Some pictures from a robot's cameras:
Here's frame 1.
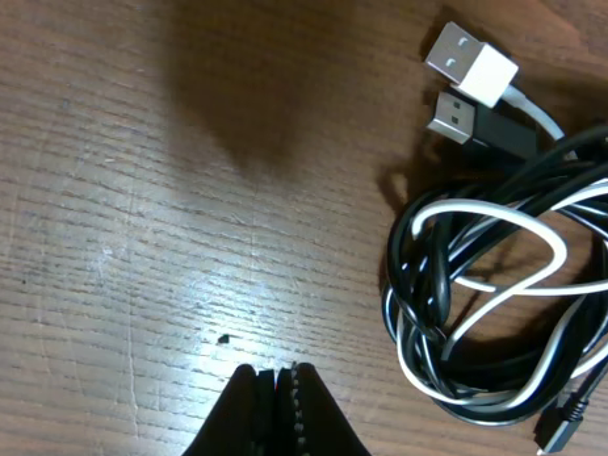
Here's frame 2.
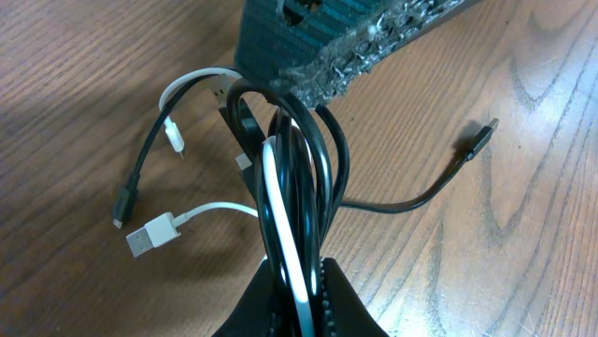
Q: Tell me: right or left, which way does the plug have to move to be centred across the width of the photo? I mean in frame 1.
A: left
